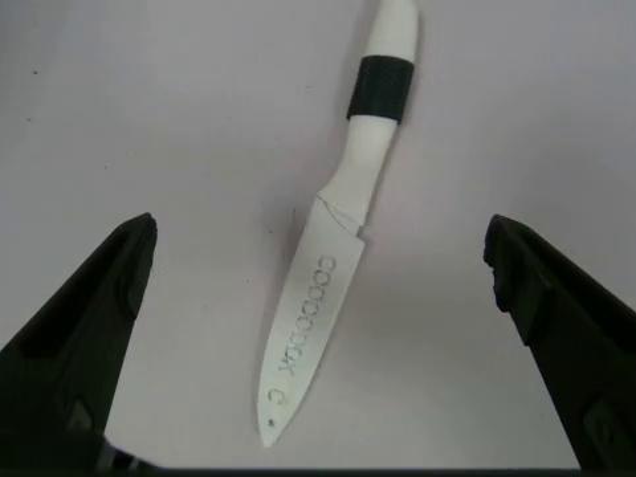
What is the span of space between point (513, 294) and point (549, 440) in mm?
106

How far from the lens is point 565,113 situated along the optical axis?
0.553 ft

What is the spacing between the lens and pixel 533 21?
0.166 meters

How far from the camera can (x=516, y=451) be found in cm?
17.9

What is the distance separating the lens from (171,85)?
0.174 m

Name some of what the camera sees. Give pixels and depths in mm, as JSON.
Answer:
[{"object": "black-banded handle", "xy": [382, 89], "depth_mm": 162}]

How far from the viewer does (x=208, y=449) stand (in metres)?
0.183

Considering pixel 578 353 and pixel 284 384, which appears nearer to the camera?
pixel 578 353

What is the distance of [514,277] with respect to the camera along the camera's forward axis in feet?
0.355

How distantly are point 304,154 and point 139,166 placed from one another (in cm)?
6.9

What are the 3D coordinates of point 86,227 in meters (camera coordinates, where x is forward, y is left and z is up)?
(0.183, 0.101, 0.005)

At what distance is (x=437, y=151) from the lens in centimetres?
17.1

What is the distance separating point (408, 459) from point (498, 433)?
38 mm

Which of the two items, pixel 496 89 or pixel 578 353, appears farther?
pixel 496 89

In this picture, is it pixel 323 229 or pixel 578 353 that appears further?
pixel 323 229

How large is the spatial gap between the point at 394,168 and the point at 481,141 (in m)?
0.035

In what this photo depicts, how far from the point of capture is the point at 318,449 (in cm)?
18.1

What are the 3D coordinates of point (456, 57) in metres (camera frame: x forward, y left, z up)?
(0.168, -0.052, 0.069)
